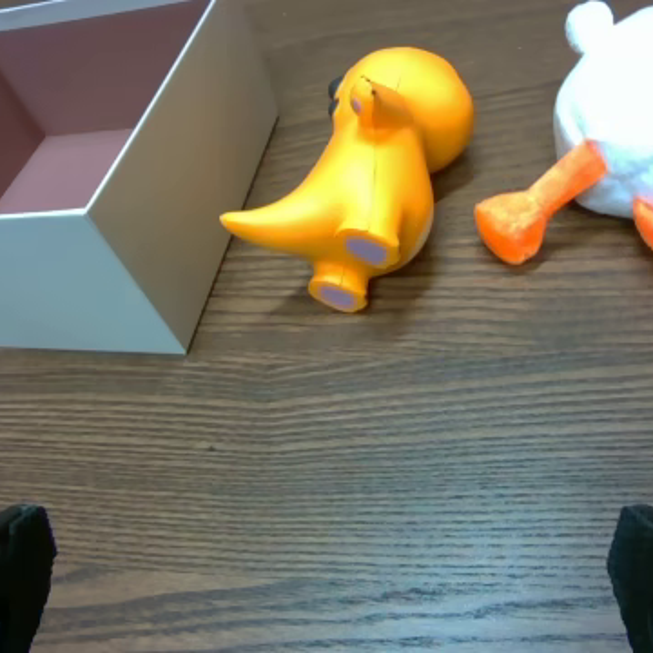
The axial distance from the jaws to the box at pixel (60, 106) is 359 mm.
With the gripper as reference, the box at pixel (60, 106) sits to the left.
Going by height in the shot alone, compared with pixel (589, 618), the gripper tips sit higher.
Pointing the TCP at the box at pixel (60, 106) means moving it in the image up.
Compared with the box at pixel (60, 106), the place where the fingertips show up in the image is lower.
